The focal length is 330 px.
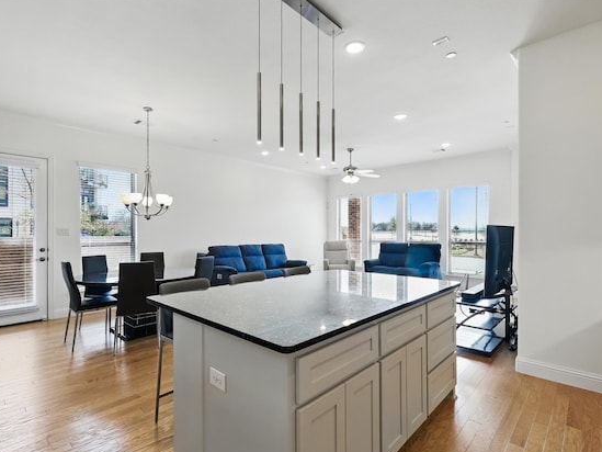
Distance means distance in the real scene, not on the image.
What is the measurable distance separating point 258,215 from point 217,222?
1.11 m

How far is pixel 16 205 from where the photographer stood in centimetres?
455

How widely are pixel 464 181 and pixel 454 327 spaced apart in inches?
213

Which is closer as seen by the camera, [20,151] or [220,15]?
[220,15]

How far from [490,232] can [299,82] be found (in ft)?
8.17

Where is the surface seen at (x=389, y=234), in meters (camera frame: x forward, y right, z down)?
(8.39, 2.25, 0.21)

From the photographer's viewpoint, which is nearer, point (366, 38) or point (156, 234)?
point (366, 38)

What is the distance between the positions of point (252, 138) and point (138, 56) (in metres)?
2.77

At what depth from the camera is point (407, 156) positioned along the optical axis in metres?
7.09

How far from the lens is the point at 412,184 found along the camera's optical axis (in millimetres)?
7881

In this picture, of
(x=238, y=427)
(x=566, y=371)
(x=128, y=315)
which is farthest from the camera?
(x=128, y=315)

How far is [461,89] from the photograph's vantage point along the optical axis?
3.72 m

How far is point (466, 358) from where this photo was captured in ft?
10.9

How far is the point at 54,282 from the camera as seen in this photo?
479 cm

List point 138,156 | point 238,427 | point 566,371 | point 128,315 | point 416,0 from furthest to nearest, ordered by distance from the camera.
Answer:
point 138,156 → point 128,315 → point 566,371 → point 416,0 → point 238,427

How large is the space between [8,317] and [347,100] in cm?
532

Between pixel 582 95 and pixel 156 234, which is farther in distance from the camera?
pixel 156 234

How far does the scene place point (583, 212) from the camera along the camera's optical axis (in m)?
2.64

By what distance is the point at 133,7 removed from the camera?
2341 millimetres

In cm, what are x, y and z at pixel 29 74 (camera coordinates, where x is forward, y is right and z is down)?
(332, -273, -153)

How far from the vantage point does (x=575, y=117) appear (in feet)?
8.80

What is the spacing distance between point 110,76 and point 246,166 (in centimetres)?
415

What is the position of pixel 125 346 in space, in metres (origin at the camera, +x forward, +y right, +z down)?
(3.71, -1.98, 1.35)
